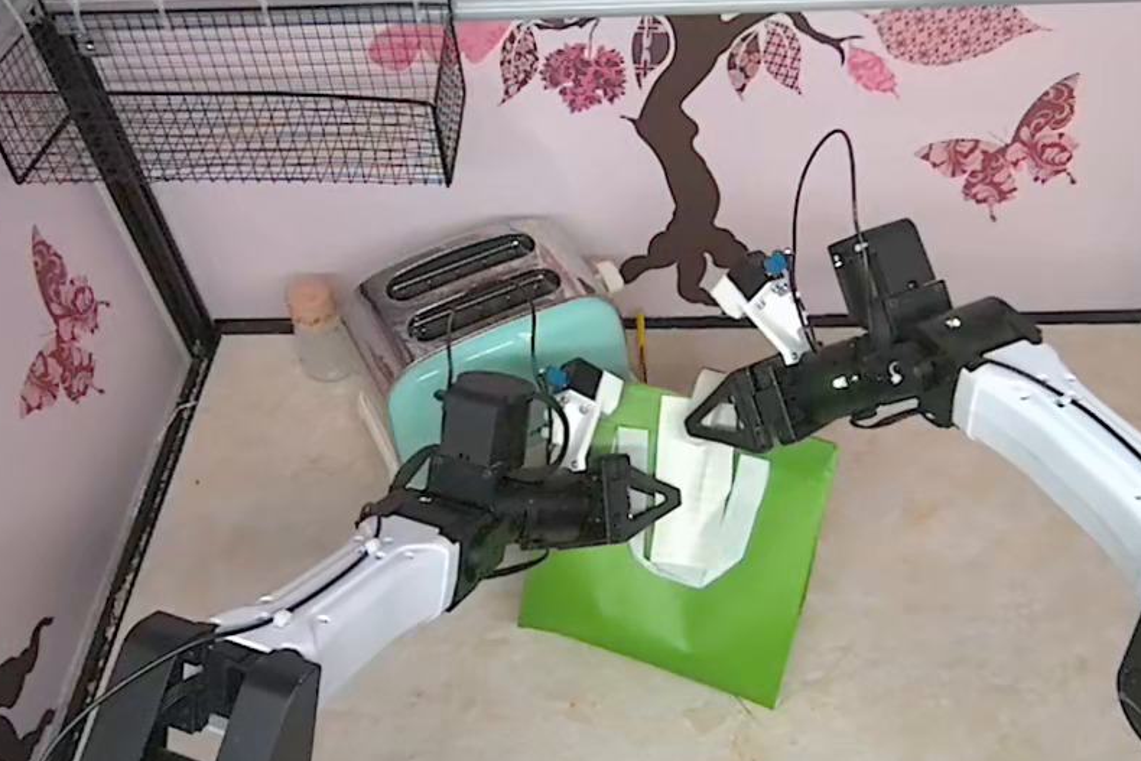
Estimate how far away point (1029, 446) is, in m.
0.62
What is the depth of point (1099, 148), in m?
1.13
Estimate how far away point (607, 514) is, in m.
0.78
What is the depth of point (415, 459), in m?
0.74
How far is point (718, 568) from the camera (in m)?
0.86
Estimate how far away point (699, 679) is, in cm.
89.8
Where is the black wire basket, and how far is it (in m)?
(77, 97), 0.978 m
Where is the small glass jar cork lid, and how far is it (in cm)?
(317, 301), 110.5 cm
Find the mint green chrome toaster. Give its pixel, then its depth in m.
(520, 296), 1.004 m
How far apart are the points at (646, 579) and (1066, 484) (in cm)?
38.0
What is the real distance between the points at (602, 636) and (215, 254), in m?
0.67
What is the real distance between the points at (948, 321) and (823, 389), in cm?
12.0
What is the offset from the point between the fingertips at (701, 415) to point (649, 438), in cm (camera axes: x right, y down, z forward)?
-4.3, 1.9, 0.0
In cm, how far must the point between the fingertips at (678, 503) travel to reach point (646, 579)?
6.9
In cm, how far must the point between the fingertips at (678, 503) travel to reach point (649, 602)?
8.8
